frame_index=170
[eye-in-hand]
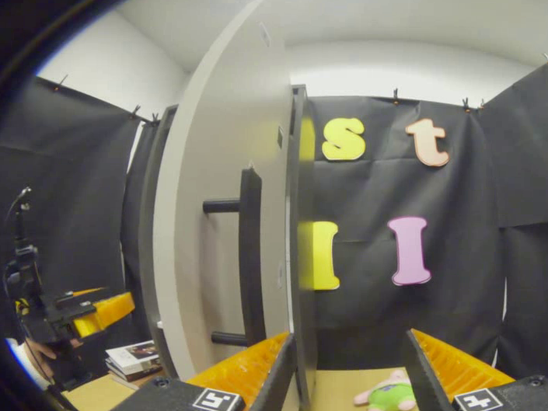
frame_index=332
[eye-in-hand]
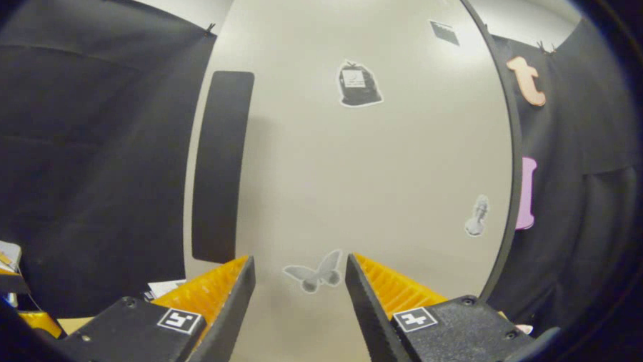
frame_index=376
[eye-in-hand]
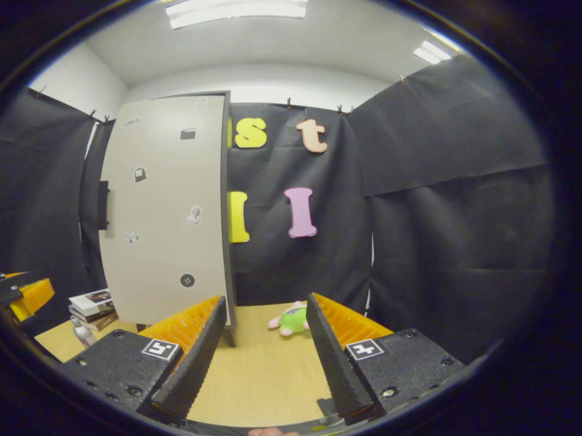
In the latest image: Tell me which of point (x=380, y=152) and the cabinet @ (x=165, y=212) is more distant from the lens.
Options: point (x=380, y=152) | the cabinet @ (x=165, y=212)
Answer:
point (x=380, y=152)
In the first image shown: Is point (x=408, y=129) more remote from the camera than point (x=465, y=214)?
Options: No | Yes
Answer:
Yes
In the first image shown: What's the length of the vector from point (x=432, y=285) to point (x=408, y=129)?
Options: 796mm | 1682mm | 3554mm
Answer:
796mm
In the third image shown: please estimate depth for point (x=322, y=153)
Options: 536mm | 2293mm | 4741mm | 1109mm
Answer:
1109mm
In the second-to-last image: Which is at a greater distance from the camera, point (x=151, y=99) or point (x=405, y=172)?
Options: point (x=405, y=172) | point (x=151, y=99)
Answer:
point (x=151, y=99)
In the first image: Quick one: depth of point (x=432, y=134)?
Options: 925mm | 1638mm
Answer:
925mm
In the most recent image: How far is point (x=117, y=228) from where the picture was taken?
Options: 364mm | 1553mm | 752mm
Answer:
364mm
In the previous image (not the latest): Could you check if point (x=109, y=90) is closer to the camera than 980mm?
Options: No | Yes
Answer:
Yes
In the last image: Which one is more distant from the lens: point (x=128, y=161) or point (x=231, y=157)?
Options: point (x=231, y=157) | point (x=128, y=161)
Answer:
point (x=231, y=157)
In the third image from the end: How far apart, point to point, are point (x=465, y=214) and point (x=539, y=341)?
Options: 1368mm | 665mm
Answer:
665mm
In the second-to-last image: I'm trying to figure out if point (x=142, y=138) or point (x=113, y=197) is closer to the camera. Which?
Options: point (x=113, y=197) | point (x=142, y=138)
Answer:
point (x=113, y=197)
